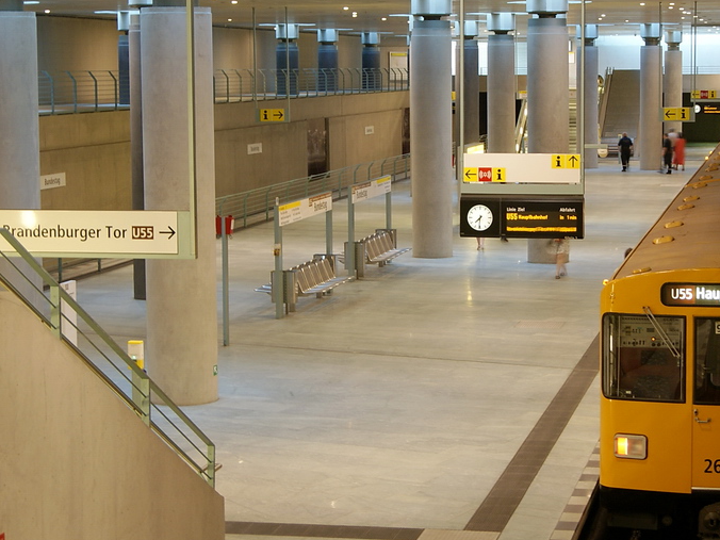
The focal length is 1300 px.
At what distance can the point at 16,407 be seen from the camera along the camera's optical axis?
7.04 metres

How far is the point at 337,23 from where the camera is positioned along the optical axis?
46540 mm

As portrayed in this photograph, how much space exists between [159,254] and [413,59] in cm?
1911

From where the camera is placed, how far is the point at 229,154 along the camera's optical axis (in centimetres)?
3545

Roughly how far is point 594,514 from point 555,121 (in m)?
16.0

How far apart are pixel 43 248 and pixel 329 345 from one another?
1047 cm

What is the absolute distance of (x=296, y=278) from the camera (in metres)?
22.5

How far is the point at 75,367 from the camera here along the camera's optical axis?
771cm

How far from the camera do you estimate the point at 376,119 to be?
49824 millimetres

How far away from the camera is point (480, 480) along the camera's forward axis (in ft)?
42.6

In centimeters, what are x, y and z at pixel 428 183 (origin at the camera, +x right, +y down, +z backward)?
(147, -185, -2775)

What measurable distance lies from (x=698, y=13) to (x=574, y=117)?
13.4 metres

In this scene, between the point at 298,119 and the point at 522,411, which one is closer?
the point at 522,411

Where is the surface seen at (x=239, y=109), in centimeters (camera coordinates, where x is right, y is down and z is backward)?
(-333, -444, -3592)

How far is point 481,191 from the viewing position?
1576 centimetres

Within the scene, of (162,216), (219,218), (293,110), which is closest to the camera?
(162,216)

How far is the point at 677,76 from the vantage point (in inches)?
2204

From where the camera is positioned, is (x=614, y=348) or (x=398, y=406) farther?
(x=398, y=406)

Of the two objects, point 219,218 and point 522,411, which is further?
point 219,218

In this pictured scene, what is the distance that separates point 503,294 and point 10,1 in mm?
11192

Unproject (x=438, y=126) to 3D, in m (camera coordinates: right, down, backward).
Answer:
(1.67, -3.07, -27.66)

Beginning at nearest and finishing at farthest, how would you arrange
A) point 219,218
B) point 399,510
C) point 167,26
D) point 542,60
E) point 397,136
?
point 399,510 < point 167,26 < point 219,218 < point 542,60 < point 397,136

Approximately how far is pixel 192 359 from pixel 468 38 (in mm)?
29113
